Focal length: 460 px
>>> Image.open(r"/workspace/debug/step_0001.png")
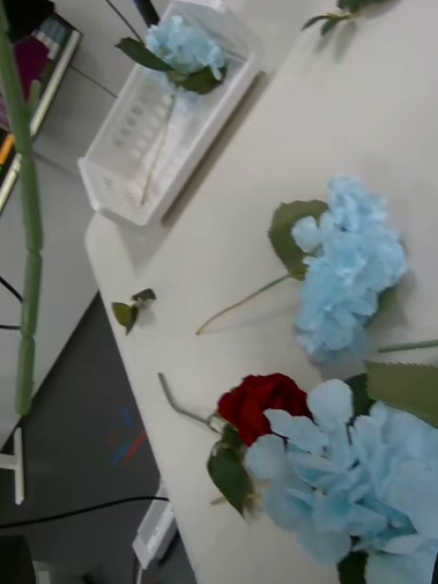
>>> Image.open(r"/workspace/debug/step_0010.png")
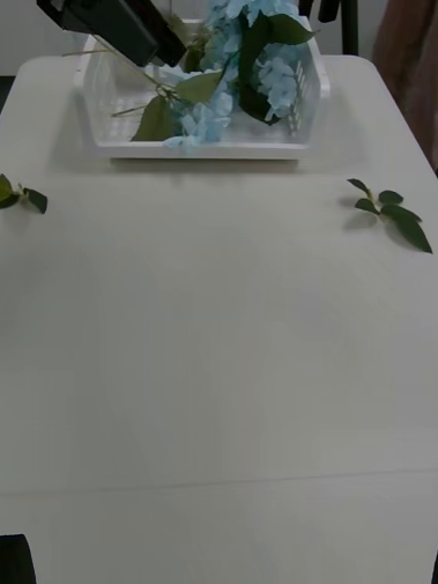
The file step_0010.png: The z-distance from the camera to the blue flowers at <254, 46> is 71 cm.
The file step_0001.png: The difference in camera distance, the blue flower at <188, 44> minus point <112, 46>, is -142 cm.
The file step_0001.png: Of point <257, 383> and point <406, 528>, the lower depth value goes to point <406, 528>.
